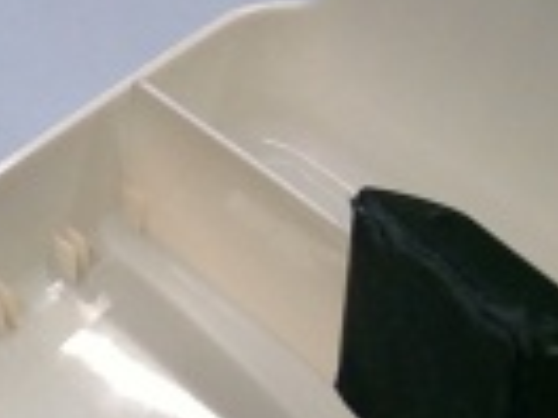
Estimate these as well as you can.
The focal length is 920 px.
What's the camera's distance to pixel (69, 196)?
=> 23.1 cm
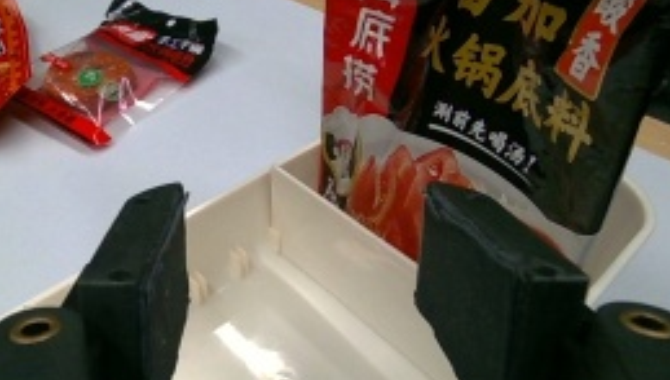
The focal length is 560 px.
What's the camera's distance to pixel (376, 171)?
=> 24.0 cm
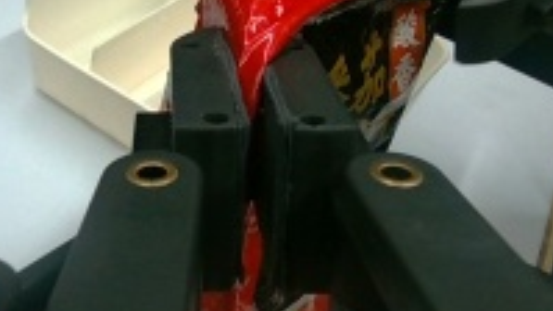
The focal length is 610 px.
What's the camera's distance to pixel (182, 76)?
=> 9.7 cm
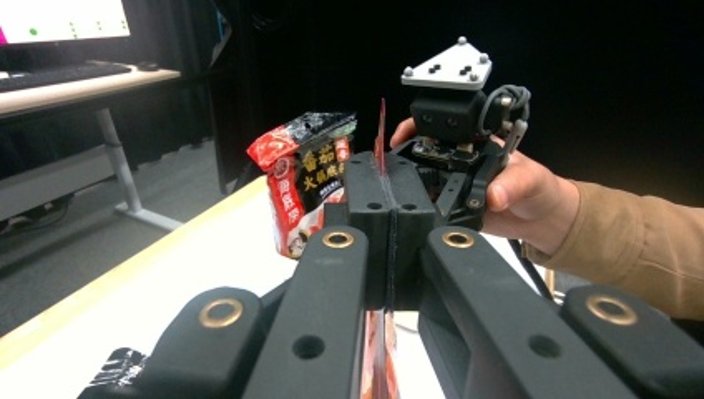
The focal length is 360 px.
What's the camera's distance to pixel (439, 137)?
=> 26.3 cm
